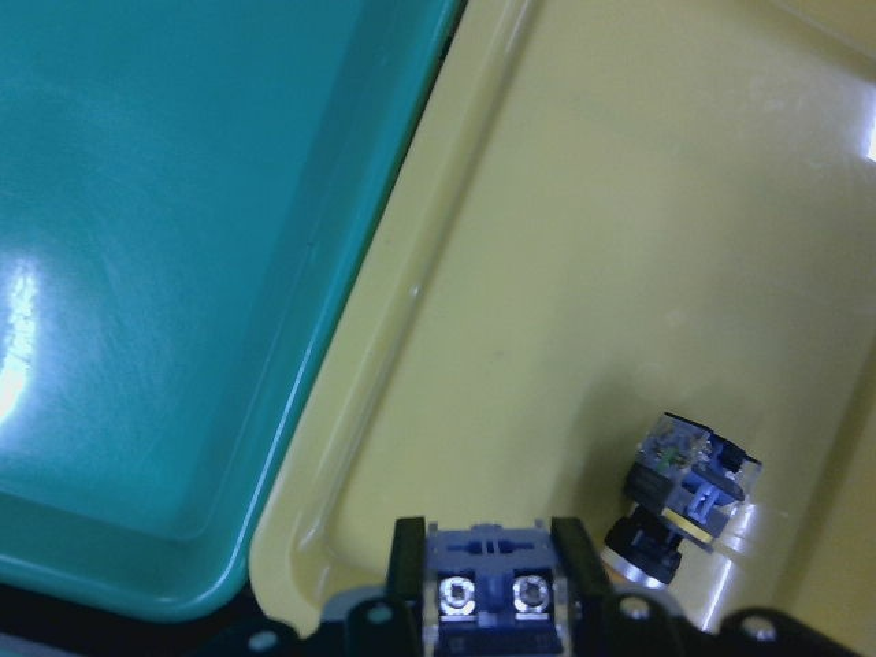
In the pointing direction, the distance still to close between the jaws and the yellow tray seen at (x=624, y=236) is 11.9 centimetres.
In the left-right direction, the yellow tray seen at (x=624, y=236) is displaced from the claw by 6.6 centimetres right.
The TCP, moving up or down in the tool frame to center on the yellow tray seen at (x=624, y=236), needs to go 8.4 centimetres up.
